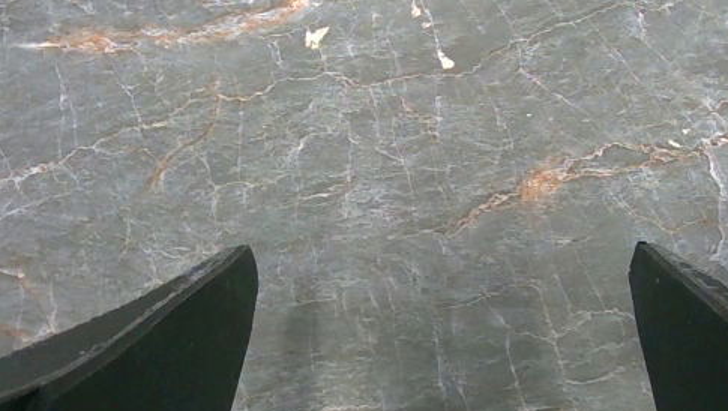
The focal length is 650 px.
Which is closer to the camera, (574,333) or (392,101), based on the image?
(574,333)

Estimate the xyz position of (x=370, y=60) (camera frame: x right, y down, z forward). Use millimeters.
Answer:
(3, -52, 233)

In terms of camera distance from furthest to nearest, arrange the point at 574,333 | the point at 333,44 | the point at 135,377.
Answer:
the point at 333,44
the point at 574,333
the point at 135,377

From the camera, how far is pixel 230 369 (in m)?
0.136

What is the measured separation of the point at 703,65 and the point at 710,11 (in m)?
0.027

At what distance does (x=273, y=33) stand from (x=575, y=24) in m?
0.112

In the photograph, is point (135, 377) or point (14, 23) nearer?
point (135, 377)

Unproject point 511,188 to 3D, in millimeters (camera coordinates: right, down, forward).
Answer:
(49, -6, 211)

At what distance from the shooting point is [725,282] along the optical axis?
195 millimetres

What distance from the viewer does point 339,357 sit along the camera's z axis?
0.638 feet

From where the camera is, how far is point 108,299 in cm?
20.6

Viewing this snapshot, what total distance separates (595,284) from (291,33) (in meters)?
0.138

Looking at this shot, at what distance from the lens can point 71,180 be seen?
0.221m

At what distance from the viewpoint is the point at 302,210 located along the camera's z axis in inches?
8.38

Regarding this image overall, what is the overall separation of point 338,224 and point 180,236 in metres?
0.049

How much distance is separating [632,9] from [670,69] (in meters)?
0.029

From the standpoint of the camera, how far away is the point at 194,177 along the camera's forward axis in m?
0.219

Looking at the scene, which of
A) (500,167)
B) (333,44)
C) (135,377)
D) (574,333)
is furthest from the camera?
(333,44)

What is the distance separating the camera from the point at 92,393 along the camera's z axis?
87 millimetres

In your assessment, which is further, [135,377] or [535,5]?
[535,5]

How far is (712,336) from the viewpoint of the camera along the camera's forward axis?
10.0 centimetres

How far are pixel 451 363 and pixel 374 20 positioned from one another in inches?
4.99

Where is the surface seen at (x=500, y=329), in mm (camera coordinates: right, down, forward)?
(42, 37, 194)
